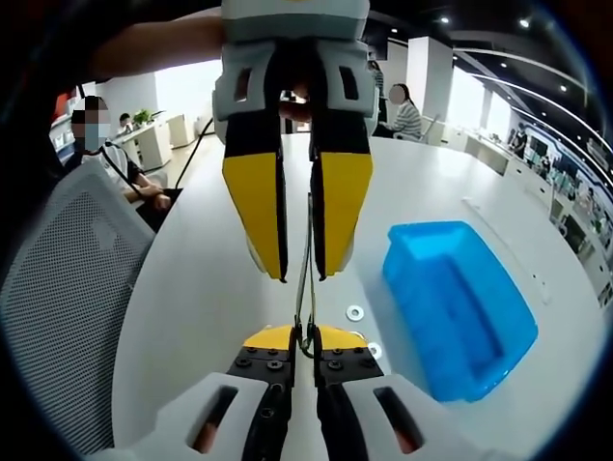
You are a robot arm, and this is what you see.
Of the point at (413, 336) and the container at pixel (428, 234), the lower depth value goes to the point at (413, 336).
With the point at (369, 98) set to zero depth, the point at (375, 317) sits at 8.8 cm.
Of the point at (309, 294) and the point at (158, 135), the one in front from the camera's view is the point at (309, 294).
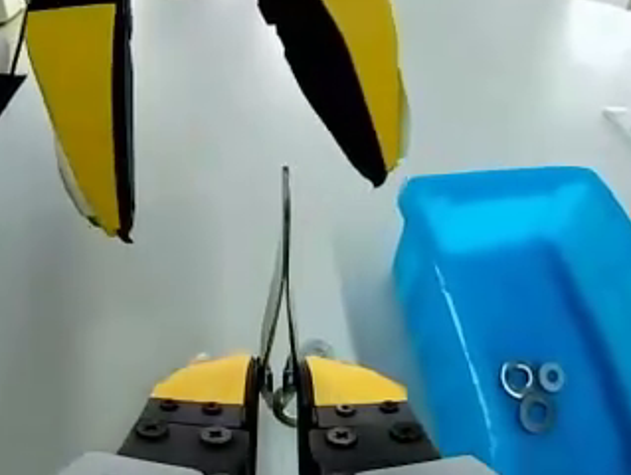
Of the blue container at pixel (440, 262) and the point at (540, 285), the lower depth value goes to the blue container at pixel (440, 262).
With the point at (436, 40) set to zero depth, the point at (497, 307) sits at -20.6 cm.
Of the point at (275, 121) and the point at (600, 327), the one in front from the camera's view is the point at (600, 327).
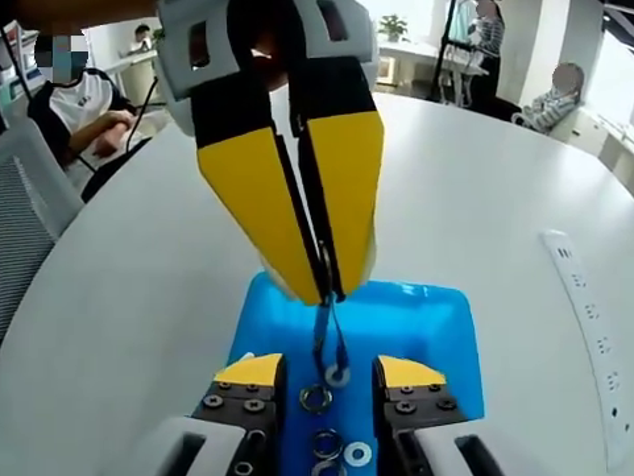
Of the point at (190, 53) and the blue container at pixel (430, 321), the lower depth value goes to the point at (190, 53).
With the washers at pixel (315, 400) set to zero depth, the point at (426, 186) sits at 16.4 cm.
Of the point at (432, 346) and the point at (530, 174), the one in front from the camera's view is the point at (432, 346).
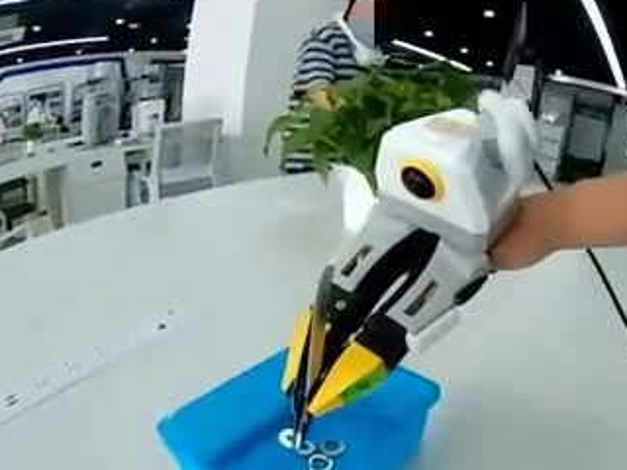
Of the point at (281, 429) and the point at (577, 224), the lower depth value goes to the point at (577, 224).
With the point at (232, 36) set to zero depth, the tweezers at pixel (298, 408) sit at -280.4 cm.
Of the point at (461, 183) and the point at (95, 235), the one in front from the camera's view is the point at (461, 183).
